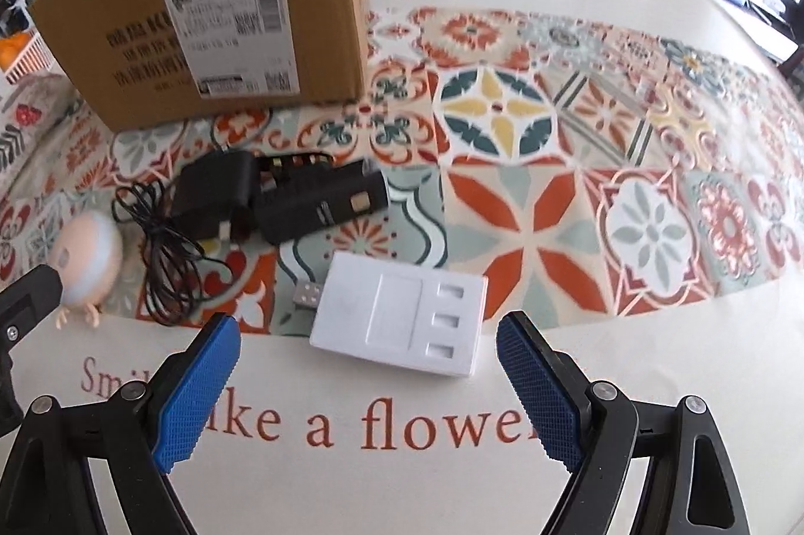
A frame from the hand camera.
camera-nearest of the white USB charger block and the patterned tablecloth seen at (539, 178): the white USB charger block
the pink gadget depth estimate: 177 millimeters
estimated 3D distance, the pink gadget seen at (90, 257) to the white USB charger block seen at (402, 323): 192 millimeters
